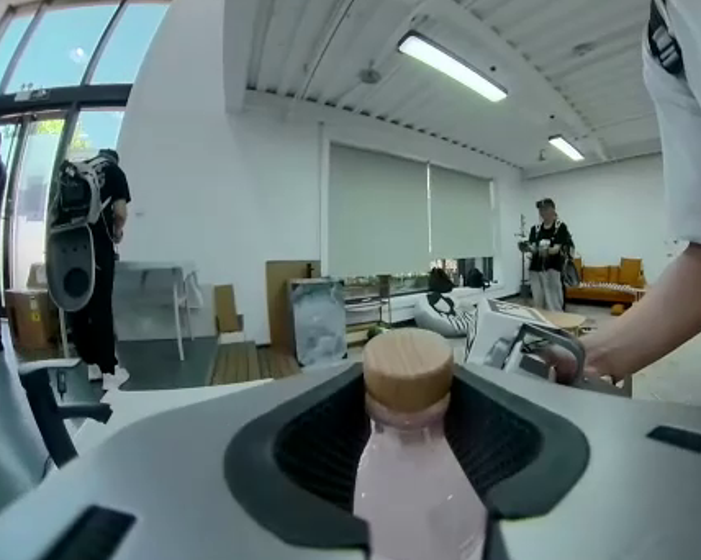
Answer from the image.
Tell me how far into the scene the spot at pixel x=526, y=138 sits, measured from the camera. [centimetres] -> 287.0
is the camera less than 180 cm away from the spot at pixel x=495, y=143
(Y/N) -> N.
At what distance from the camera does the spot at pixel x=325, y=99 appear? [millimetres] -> 2516
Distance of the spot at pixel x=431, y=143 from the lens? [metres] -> 3.389
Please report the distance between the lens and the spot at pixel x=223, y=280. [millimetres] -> 2597
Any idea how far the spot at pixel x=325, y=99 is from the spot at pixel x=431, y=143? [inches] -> 72.8
